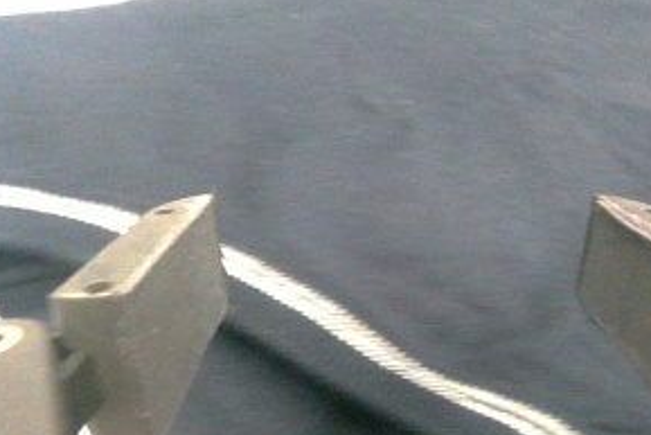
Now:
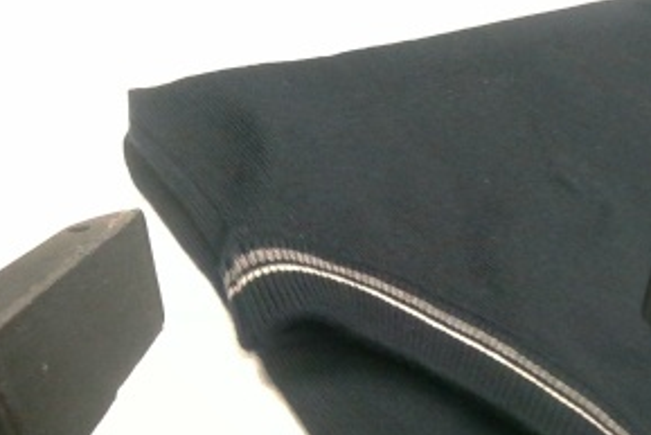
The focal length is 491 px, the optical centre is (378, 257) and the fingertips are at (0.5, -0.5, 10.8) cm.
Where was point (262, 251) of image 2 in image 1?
out of view
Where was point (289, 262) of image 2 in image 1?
out of view
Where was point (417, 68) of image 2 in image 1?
[217, 9]
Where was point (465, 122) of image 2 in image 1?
[263, 56]
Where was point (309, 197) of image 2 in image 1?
[52, 138]
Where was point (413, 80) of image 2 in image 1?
[209, 20]
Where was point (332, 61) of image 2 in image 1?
[114, 9]
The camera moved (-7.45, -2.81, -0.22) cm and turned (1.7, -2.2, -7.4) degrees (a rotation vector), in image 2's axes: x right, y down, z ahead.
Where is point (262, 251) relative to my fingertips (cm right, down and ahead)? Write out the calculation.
Same point in image 1: out of view, so can't triangulate
Depth ≈ 15.0 cm
Right of the camera = (x - centre x) * depth / focal length = (262 - 378) * 15.0 / 491 = -3.5 cm
Down from the camera = (y - centre y) * depth / focal length = (251 - 257) * 15.0 / 491 = -0.2 cm
Offset = (right, down, depth) - fingertips = (-3.5, -0.2, 15.0) - (0.5, -0.5, 10.8) = (-4.0, 0.3, 4.2) cm
If I closed now, would that point be between the fingertips? no
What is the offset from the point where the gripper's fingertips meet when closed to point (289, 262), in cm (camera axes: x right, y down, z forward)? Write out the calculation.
Same point in image 1: out of view, so can't triangulate
Depth ≈ 15.0 cm
Right of the camera = (x - centre x) * depth / focal length = (289 - 378) * 15.0 / 491 = -2.7 cm
Down from the camera = (y - centre y) * depth / focal length = (262 - 257) * 15.0 / 491 = 0.2 cm
Offset = (right, down, depth) - fingertips = (-2.7, 0.2, 15.0) - (0.5, -0.5, 10.8) = (-3.2, 0.7, 4.2) cm
If I closed now, would that point be between the fingertips? no
